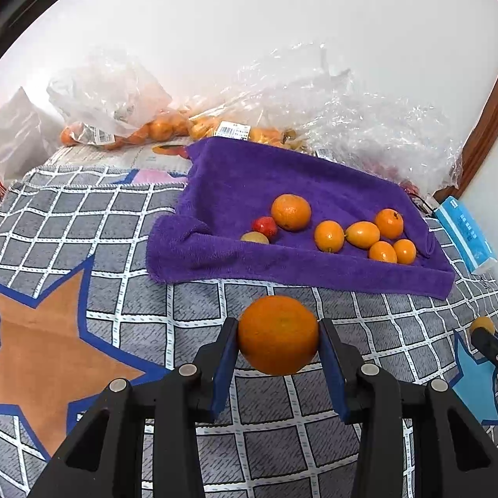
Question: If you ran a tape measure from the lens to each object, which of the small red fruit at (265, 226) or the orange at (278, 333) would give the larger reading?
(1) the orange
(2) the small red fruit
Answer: 2

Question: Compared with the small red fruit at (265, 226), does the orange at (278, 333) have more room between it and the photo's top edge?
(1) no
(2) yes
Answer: 2

